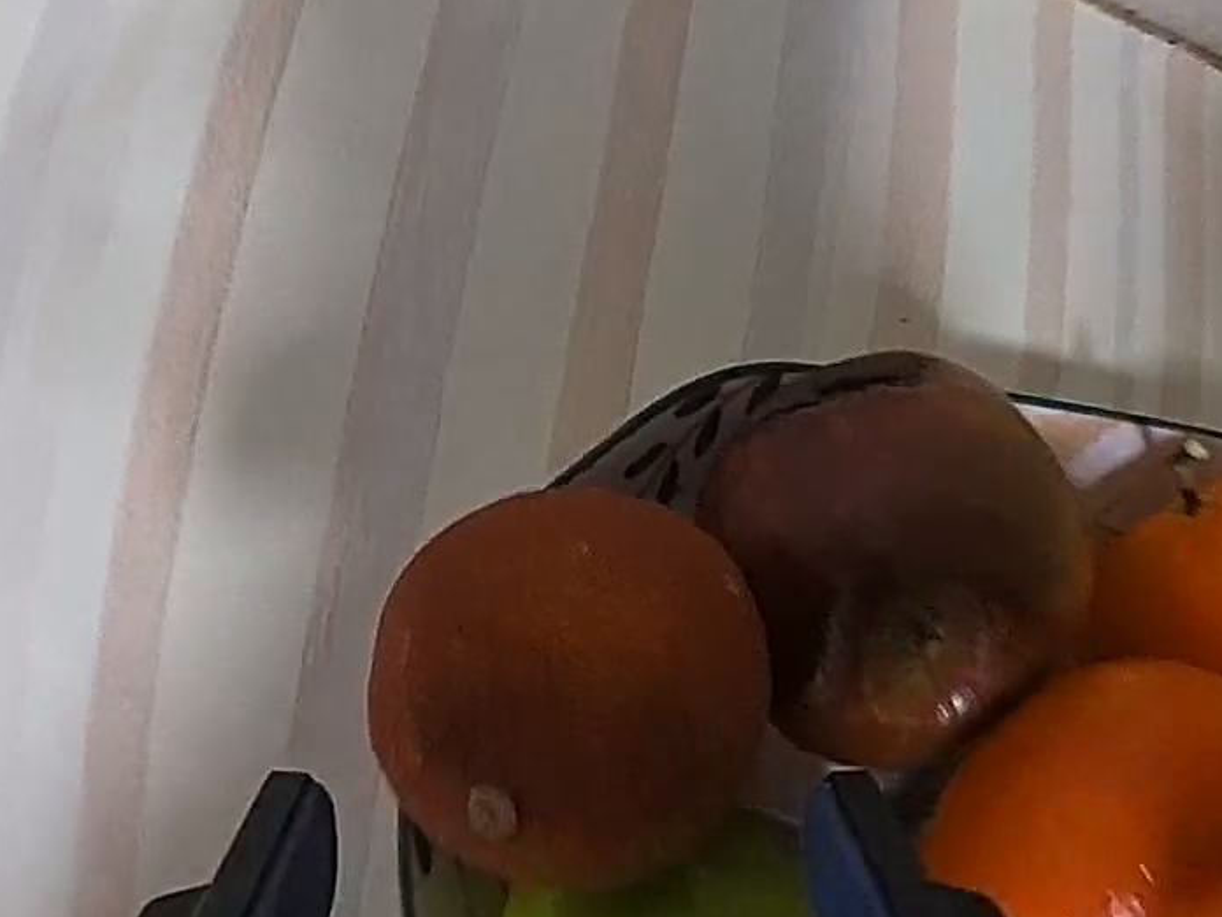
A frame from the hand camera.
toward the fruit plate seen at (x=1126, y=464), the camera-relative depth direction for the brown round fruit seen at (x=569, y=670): farther
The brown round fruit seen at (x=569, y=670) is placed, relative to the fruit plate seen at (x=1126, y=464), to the left in this shot.
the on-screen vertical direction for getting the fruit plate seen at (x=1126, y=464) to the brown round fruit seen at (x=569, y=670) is down
